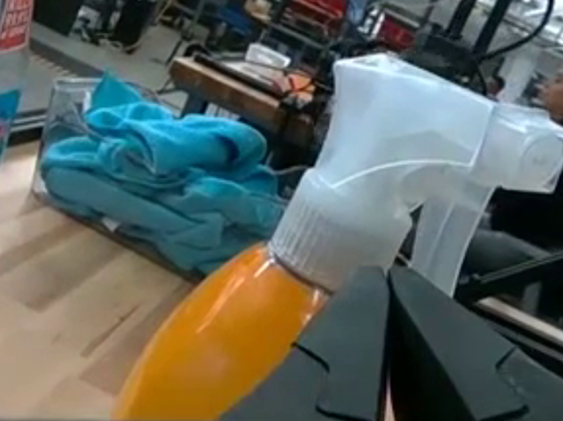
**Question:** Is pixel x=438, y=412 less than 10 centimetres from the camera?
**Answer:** Yes.

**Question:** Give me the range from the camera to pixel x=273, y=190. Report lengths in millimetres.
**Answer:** 621 millimetres.

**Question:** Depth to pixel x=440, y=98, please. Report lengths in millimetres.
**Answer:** 145 millimetres.

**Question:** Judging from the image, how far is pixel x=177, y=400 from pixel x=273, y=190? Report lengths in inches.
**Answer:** 17.9 inches.

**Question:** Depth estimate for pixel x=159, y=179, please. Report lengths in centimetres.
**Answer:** 58.0 centimetres.

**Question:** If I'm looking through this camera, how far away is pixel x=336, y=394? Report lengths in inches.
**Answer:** 2.5 inches.

